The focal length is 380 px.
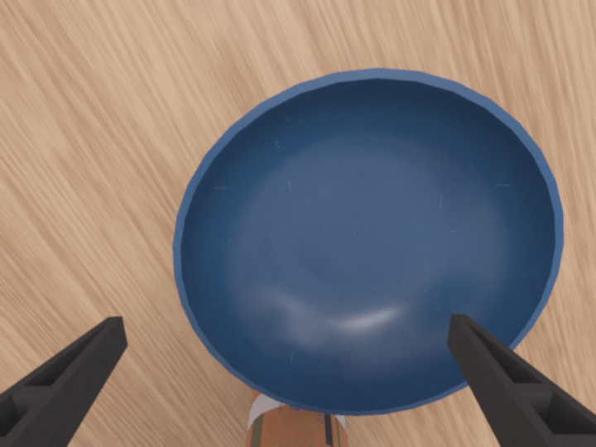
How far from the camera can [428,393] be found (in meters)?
0.167

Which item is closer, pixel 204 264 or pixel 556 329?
pixel 204 264

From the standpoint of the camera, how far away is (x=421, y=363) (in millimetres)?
178

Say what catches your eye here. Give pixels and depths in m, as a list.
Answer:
- bowl (365,239): 0.180 m

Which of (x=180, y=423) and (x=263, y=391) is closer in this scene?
(x=263, y=391)

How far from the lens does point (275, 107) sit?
0.123 m

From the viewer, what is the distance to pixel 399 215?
0.576 ft

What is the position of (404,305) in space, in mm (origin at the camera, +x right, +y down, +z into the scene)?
(53, 41, 189)

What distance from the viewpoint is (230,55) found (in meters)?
0.154

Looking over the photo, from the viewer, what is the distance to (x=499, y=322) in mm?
162

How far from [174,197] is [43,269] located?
0.081 m

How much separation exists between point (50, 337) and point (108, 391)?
46 millimetres

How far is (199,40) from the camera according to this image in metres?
0.152

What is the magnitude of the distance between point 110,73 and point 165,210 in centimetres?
6.3

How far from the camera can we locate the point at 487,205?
159mm

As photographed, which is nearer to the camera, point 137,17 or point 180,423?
point 137,17

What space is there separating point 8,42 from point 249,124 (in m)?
0.113

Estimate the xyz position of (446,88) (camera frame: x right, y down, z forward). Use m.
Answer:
(0.046, -0.042, 0.118)
